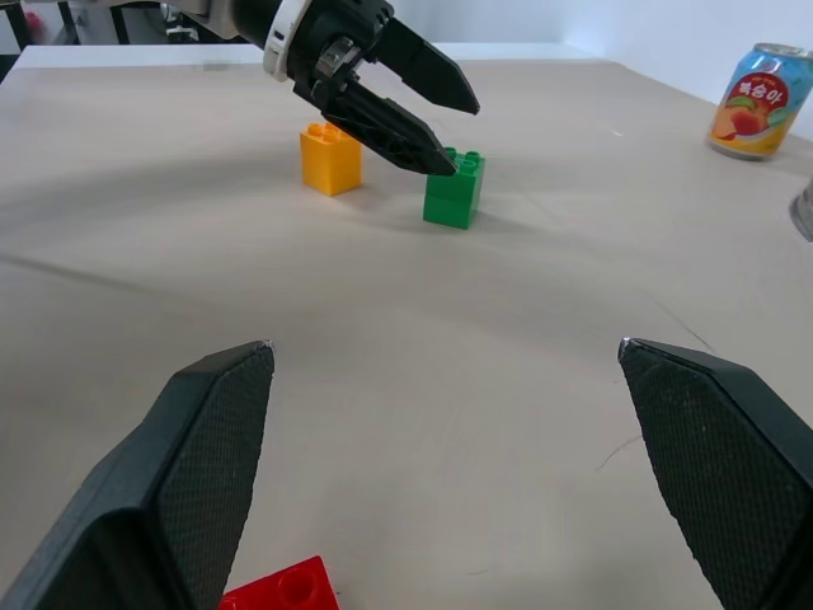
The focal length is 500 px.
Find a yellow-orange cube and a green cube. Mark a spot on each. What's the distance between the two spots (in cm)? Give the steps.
Yellow-orange cube: pixel (332, 153), depth ≈ 35.0 cm
Green cube: pixel (452, 196), depth ≈ 33.3 cm
Gap across the image ≈ 8.9 cm
Depth gap = 35.0 − 33.3 = 1.7 cm
Straight-line distance = √(gap across the image² + depth gap²) = √(8.9² + 1.7²) = 9.1 cm
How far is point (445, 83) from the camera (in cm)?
32.1
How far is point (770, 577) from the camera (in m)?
0.06
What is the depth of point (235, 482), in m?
0.08
